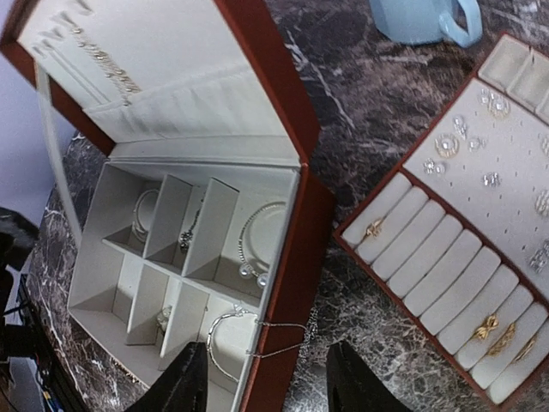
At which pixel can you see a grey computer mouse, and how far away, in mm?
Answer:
no grey computer mouse visible
Where in the image do you see a slotted tray, and how far from the camera (in mm)?
Answer:
column 411, row 262, 152 mm
